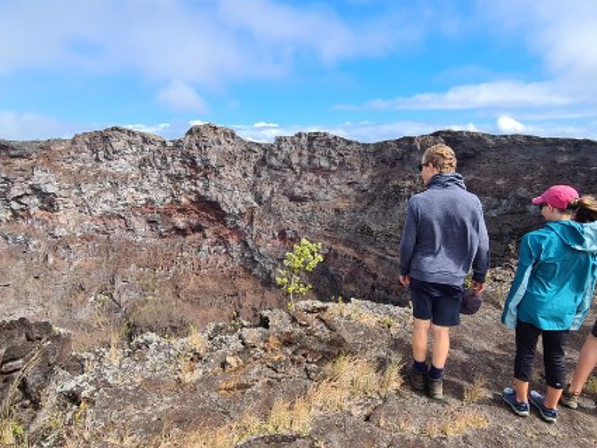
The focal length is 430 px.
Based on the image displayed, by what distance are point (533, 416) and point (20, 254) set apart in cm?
2061

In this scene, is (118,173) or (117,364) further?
(118,173)

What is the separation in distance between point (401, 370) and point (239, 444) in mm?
2159

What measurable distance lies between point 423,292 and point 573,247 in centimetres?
123

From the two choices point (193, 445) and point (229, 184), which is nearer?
point (193, 445)

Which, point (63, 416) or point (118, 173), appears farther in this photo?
point (118, 173)

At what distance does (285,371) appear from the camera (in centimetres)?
469

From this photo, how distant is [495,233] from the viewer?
1916cm

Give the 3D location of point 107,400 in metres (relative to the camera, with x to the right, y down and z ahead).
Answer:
(-1.83, 1.69, 3.97)

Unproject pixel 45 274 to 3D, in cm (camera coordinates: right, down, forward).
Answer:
(-1118, 224, 1850)

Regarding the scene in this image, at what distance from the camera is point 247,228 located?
2248cm

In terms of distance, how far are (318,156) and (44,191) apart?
14.2 m

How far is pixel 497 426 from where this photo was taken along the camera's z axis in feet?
12.3

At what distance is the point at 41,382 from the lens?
4.48 meters

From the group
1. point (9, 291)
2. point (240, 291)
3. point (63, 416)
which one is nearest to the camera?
point (63, 416)

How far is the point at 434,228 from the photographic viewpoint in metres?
3.74

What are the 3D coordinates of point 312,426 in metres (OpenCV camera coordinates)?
(0.12, 1.73, 3.59)

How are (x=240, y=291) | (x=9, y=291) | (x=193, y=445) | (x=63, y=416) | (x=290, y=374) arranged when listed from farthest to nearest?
(x=240, y=291) > (x=9, y=291) > (x=290, y=374) > (x=63, y=416) > (x=193, y=445)

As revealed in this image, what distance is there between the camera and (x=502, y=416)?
393 centimetres

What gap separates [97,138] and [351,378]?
21119 millimetres

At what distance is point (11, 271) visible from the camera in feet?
58.5

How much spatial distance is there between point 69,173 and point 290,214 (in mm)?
11177

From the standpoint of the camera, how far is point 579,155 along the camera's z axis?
61.5 feet
